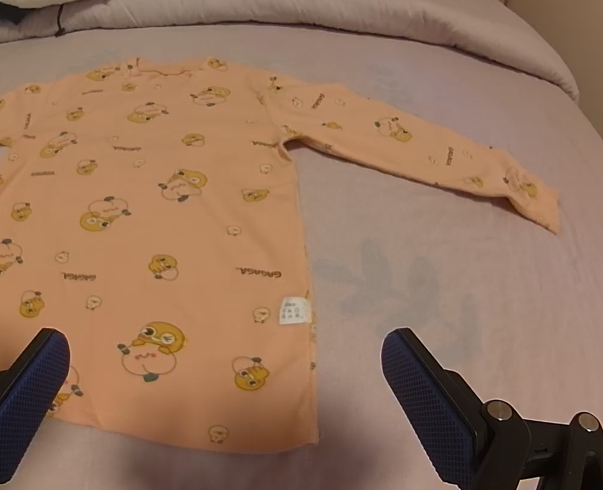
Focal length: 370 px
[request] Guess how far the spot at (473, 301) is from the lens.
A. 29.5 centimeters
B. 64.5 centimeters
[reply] A.
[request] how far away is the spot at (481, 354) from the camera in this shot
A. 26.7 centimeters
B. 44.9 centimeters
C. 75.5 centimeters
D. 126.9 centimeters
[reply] A.
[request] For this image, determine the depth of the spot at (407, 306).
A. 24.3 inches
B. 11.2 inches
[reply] B.
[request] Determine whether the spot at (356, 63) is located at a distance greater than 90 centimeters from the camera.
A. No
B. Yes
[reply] A.
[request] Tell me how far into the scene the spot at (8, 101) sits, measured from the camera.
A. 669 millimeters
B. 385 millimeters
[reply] B.
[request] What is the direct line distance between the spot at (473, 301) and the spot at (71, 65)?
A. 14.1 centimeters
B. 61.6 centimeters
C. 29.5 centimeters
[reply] B.
